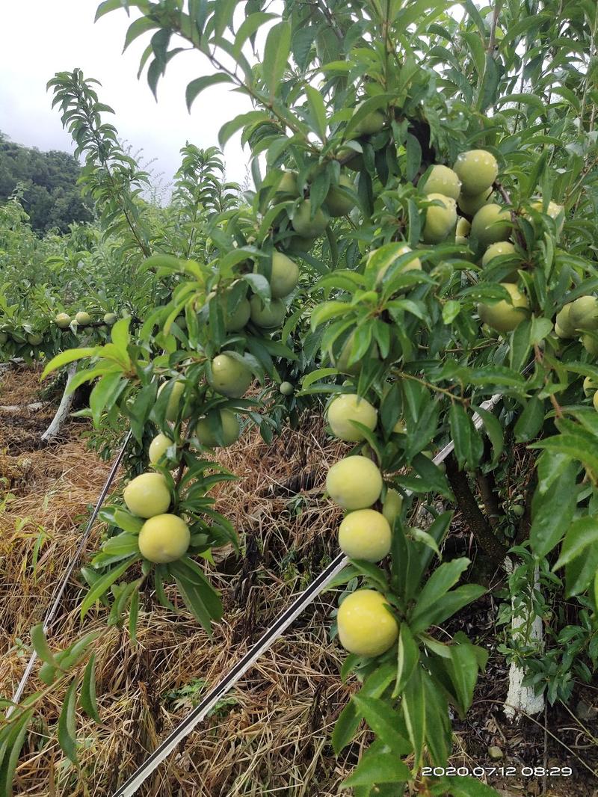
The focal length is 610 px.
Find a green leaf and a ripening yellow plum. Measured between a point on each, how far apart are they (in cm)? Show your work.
Green leaf: pixel (553, 512), depth ≈ 52.1 cm
Ripening yellow plum: pixel (366, 623), depth ≈ 54.5 cm
Difference in the image plane ≈ 19.0 cm
Depth difference = 54.5 - 52.1 = 2.4 cm
Straight-line distance = √(difference in the image plane² + depth difference²) = √(19.0² + 2.4²) = 19.2 cm
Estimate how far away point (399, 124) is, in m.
0.659
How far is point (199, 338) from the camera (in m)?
0.632
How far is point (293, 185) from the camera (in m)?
0.672
